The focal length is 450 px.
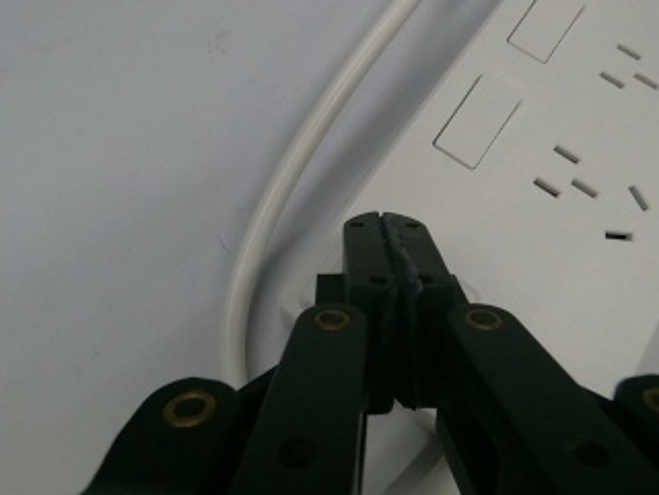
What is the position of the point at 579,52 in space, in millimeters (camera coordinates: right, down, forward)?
(77, -60, 133)

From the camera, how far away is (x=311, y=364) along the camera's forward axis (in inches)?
2.53

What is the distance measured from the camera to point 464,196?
4.70 inches

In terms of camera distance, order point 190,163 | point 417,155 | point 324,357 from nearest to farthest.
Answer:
point 324,357
point 417,155
point 190,163

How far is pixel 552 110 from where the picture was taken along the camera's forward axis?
0.127 meters

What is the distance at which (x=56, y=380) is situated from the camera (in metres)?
0.130

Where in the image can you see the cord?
[295,176]

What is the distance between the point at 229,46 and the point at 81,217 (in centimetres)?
7.7

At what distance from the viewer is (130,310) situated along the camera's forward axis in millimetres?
136

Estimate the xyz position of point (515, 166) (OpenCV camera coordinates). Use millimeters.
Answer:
(52, -23, 122)

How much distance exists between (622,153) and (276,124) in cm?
10.8

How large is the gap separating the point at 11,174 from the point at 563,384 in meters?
0.165

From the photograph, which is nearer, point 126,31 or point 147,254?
point 147,254

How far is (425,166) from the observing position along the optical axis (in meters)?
0.122

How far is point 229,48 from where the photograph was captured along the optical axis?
0.528ft

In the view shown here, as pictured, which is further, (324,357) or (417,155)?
(417,155)

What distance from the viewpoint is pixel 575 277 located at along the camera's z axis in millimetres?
115

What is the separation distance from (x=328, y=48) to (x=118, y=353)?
0.123 m
